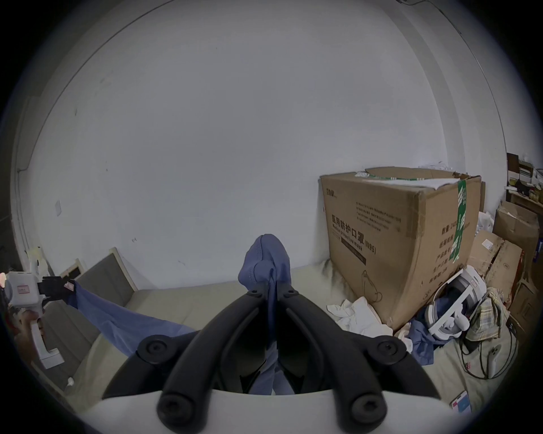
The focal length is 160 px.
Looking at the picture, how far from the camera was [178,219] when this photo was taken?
0.831 m

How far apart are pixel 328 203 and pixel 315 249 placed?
0.300m

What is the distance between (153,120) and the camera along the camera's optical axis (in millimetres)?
660

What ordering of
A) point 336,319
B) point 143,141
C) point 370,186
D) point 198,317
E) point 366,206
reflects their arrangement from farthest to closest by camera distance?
point 143,141
point 198,317
point 336,319
point 366,206
point 370,186

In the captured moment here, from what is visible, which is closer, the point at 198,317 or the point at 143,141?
the point at 198,317

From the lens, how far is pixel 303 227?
893 millimetres

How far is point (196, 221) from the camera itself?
2.761 feet

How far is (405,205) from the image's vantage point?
27.6 centimetres

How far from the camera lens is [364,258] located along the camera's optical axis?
20.07 inches

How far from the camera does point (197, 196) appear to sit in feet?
2.644

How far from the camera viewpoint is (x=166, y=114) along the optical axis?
66.2 cm

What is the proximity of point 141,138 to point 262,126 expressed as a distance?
0.734 metres

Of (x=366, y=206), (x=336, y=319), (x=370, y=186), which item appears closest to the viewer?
(x=370, y=186)

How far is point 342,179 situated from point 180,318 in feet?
3.299

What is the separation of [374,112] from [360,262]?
0.894 meters

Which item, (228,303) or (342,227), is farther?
(228,303)

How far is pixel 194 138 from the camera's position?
721 mm

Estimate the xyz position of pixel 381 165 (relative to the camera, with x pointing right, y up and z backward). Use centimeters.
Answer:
(69.0, 32.6, -82.2)

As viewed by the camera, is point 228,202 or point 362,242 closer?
point 362,242

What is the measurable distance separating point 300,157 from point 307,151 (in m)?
0.048

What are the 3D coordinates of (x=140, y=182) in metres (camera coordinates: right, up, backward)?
(-0.792, 0.211, -0.752)

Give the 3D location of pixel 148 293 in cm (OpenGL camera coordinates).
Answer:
(-90.1, -55.7, -86.3)

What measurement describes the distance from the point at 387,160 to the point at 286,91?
0.739 metres
